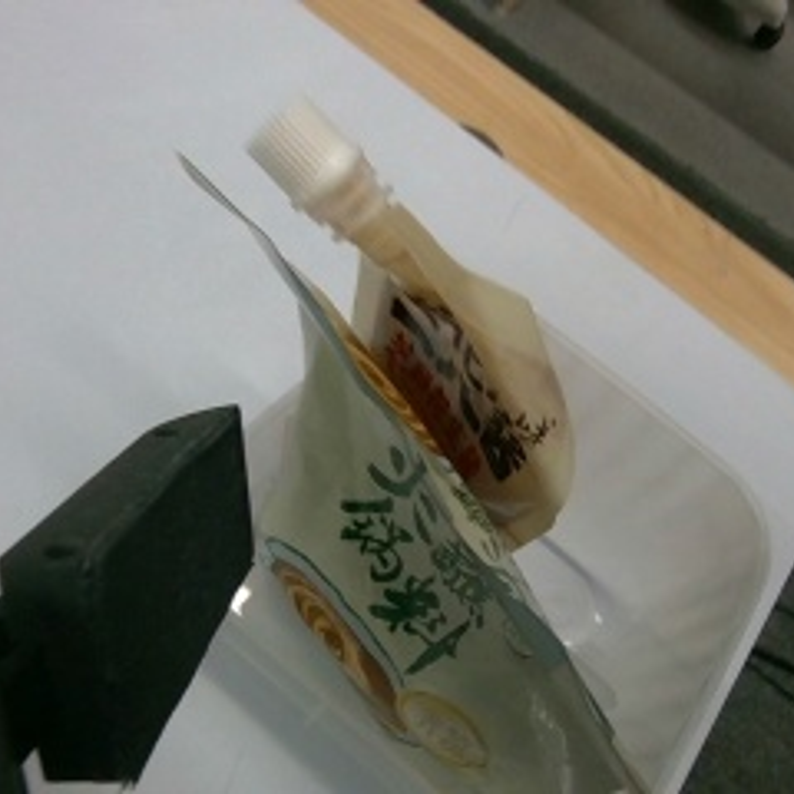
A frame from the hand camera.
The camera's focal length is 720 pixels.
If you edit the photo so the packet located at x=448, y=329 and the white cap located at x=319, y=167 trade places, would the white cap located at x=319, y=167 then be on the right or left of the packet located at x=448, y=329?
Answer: right
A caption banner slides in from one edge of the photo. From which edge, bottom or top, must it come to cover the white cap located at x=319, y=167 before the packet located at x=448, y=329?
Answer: top
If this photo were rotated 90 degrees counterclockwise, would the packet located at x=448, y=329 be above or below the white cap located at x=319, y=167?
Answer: above
